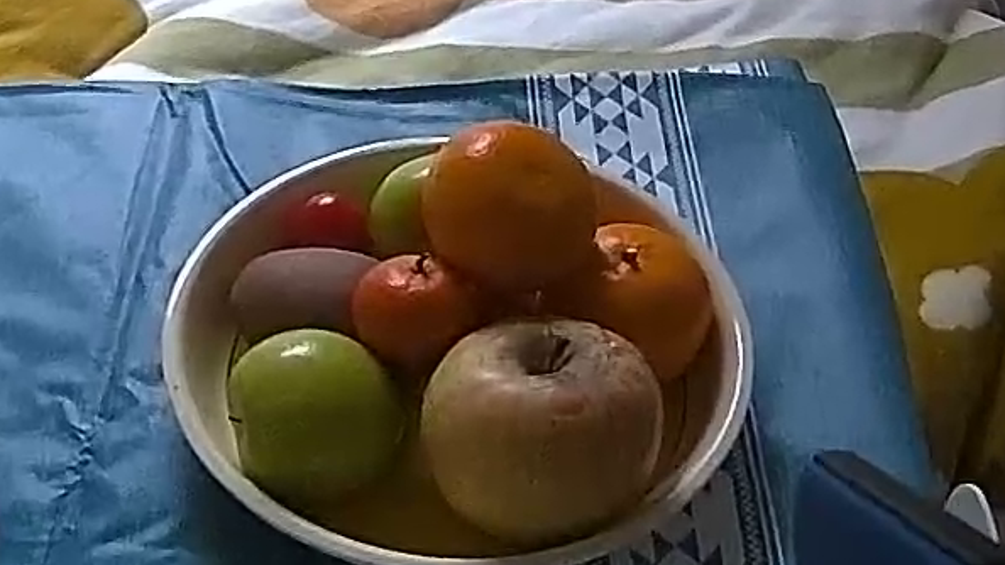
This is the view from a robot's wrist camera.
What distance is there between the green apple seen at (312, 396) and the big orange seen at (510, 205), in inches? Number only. 3.5
